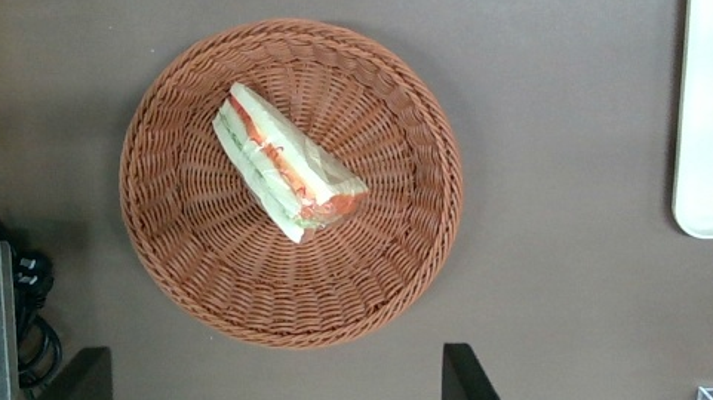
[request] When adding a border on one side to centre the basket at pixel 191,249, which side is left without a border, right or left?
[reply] right
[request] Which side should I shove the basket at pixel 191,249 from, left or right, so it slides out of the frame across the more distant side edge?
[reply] left
